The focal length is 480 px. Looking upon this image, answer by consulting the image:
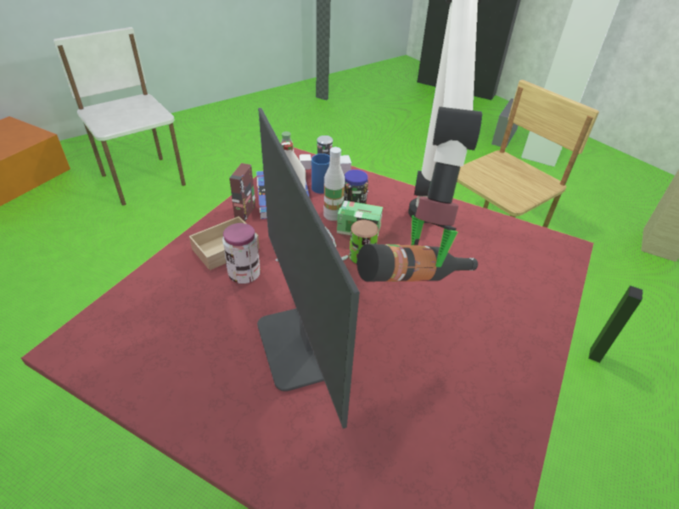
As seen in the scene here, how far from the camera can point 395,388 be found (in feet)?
3.45

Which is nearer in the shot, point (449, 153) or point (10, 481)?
point (449, 153)

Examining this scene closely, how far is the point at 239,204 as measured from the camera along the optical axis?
1428mm

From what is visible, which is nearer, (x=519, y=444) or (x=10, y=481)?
(x=519, y=444)

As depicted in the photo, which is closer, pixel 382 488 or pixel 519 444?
pixel 382 488

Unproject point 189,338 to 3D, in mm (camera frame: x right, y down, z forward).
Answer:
(-355, 200, 1132)

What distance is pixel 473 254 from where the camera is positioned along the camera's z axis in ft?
4.59

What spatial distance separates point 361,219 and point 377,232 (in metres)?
0.12

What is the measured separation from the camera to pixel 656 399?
6.608 feet

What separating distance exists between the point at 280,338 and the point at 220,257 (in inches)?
12.59

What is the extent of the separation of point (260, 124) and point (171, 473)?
1339 mm

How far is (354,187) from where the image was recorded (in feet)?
4.78

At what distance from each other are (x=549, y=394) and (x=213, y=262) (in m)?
0.89

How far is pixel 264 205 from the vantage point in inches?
58.87

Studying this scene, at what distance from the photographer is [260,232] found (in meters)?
1.44

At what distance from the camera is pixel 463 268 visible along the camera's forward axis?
3.533 feet

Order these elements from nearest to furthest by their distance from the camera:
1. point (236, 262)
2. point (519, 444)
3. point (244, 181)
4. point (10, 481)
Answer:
point (519, 444), point (236, 262), point (244, 181), point (10, 481)

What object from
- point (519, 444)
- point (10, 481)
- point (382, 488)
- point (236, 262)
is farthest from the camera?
point (10, 481)

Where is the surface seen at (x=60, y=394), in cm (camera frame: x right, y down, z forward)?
(-112.4, 56.3, 192.8)

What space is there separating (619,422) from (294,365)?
1556 mm

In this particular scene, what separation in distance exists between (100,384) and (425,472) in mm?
704

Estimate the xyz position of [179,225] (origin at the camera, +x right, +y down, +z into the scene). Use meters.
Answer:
(-0.923, -0.169, 2.759)

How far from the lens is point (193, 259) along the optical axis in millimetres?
1338
